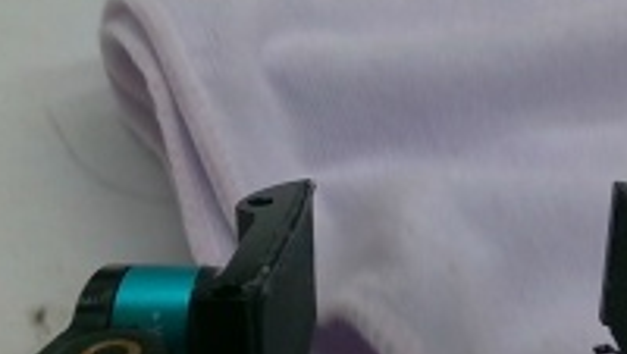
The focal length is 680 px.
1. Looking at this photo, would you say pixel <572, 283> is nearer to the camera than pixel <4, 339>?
No
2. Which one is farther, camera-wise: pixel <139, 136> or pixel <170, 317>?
pixel <139, 136>
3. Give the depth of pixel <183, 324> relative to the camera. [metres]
0.078
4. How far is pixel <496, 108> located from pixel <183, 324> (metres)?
0.145
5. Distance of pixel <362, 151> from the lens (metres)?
0.181
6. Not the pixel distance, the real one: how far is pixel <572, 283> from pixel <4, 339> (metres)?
0.130
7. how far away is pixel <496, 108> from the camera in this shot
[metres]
0.200
